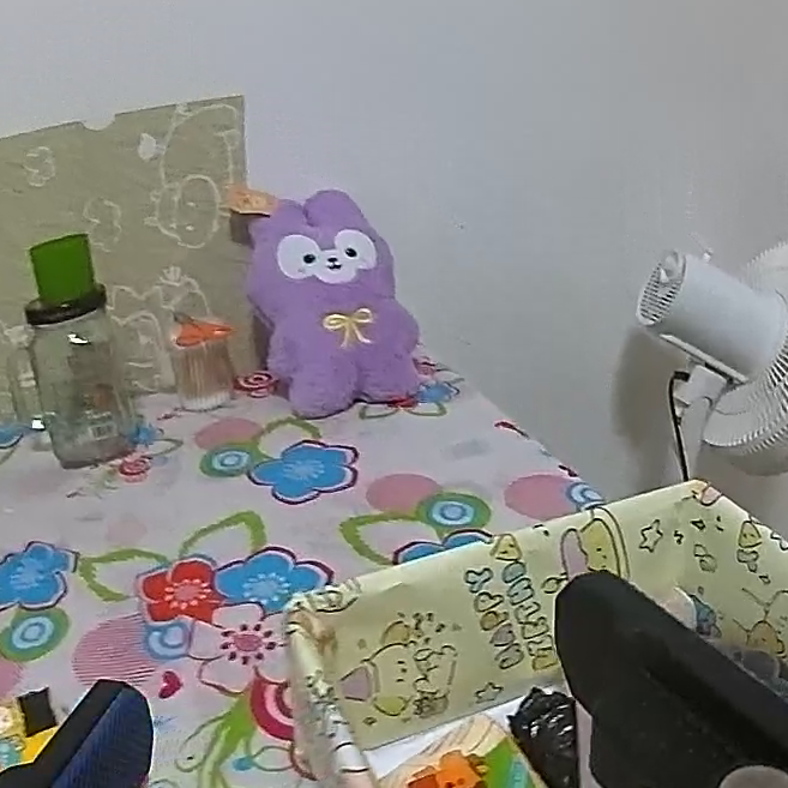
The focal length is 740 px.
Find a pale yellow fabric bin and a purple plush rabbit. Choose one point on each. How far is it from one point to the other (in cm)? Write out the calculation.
Pale yellow fabric bin: at (420, 645), depth: about 28.5 cm
Purple plush rabbit: at (319, 282), depth: about 61.8 cm
Gap across the image: about 25.6 cm
Depth gap = 61.8 - 28.5 = 33.3 cm
Total distance = sqrt(gap across the image^2 + depth gap^2) = sqrt(25.6^2 + 33.3^2) = 42.0 cm
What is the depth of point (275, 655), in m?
0.37
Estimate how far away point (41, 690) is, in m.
0.31
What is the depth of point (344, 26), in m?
0.62
